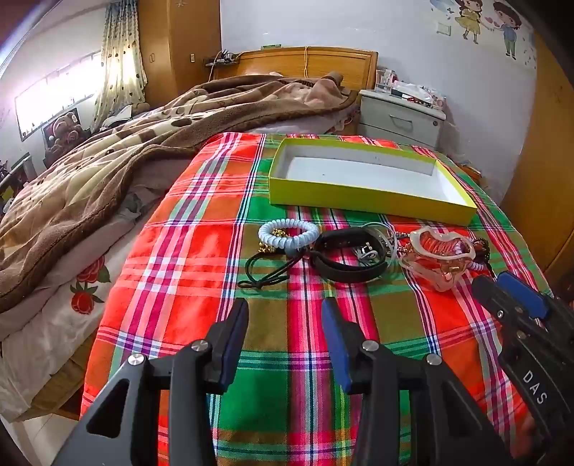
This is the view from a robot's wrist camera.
depth at the spot at pixel column 365, row 253:
18.6 cm.
sensor-to-spot at pixel column 409, row 195 distance:
21.8 cm.
distance to the spot at pixel column 155, row 307 minus distance to the spot at pixel column 273, row 415:
5.1 cm.
the spot at pixel column 388, row 313 observed depth:
15.5 cm.
camera-to-spot at pixel column 382, row 330 distance:
14.5 cm.
the spot at pixel column 439, row 346 z-depth:
12.9 cm.
